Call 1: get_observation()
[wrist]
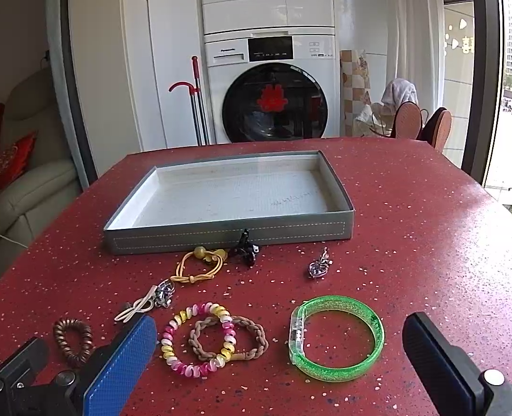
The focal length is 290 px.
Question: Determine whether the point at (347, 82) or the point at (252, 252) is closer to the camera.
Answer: The point at (252, 252) is in front.

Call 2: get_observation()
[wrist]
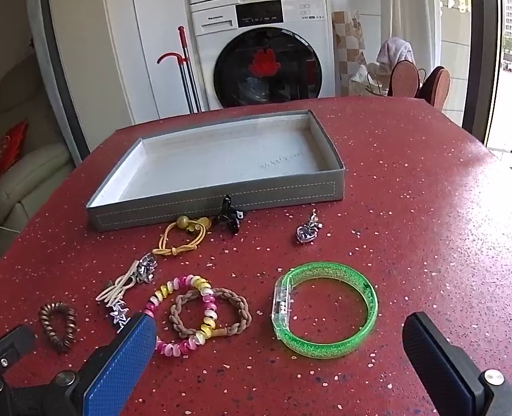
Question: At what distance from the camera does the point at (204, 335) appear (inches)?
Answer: I'd estimate 7.1 in.

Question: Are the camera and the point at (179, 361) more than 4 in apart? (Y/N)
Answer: Y

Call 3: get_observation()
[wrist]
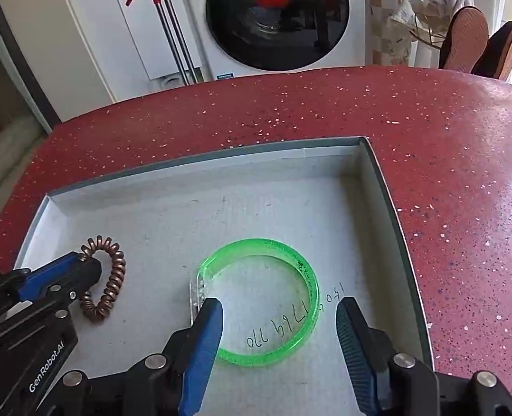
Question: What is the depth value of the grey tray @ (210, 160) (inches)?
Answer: The depth is 8.3 in.

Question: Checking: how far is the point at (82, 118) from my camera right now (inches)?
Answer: Its depth is about 16.0 in.

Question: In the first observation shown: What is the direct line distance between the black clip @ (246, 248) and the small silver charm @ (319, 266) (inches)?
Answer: Close to 3.0 in.

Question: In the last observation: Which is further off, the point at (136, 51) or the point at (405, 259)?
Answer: It would be the point at (136, 51).

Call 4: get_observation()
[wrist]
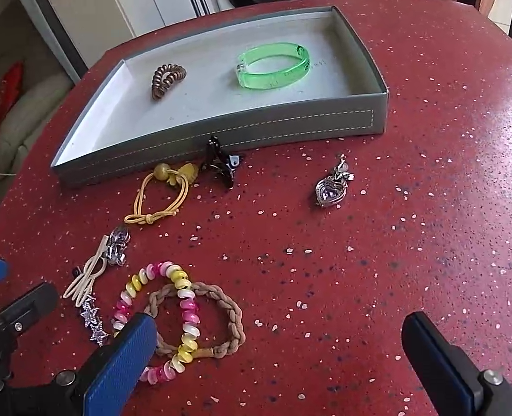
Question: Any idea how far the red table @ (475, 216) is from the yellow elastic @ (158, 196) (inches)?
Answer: Just about 8.6 in.

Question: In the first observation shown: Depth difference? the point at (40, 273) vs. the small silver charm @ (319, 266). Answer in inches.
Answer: by 1.7 in

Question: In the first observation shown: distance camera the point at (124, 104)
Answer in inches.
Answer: It's roughly 40.9 in from the lens.

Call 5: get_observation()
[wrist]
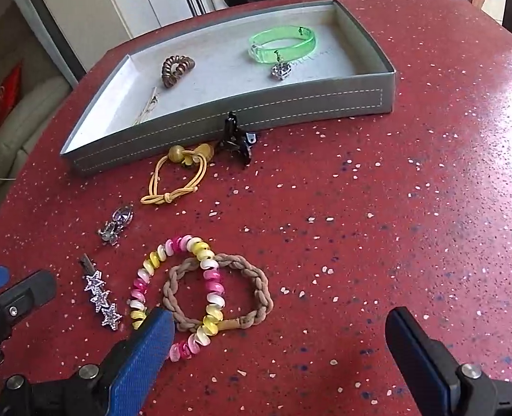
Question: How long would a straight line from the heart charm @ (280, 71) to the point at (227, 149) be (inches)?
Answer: It comes to 4.2 in.

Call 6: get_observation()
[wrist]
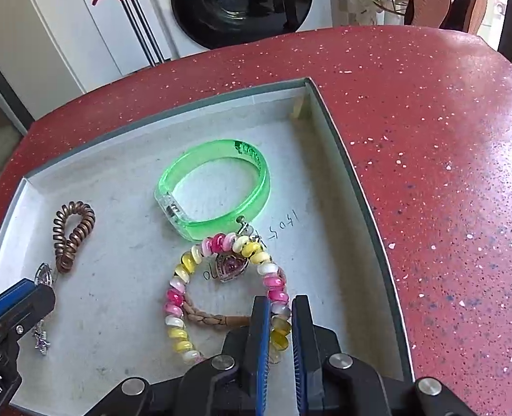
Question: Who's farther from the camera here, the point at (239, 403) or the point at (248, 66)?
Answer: The point at (248, 66) is further.

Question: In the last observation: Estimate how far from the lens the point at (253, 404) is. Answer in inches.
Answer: Estimated at 2.3 in.

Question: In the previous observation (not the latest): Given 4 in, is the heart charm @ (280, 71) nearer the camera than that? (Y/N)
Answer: N

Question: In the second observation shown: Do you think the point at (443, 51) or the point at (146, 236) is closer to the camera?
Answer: The point at (146, 236), it seems.

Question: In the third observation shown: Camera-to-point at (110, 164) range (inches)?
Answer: Around 11.7 in.

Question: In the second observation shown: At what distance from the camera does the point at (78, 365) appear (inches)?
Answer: The point at (78, 365) sits about 6.9 in away.

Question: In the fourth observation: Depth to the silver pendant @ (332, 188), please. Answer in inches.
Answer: Somewhere near 6.8 in.

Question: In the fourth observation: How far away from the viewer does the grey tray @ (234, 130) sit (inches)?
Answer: It's 7.7 in away.

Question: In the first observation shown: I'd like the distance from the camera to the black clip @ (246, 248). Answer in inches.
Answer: Its depth is about 11.4 in.

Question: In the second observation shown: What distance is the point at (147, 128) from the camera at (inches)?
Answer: I'd estimate 24.5 in.

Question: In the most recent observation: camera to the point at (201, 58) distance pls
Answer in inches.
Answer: Looks like 13.5 in.

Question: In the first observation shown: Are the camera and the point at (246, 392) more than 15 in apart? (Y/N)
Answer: N

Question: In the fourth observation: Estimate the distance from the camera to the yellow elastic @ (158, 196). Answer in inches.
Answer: Looks like 8.3 in.

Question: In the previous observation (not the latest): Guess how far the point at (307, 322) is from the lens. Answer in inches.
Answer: Depth: 5.2 in.

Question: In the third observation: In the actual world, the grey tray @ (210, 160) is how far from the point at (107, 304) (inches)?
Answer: My estimate is 4.9 in.

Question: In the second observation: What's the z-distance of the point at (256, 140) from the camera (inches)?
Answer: Its depth is about 17.5 in.

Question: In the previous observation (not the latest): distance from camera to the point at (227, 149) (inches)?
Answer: 7.8 in.

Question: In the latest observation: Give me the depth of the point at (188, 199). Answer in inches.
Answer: I'd say 7.6 in.

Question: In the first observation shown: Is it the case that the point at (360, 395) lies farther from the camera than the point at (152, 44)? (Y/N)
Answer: N

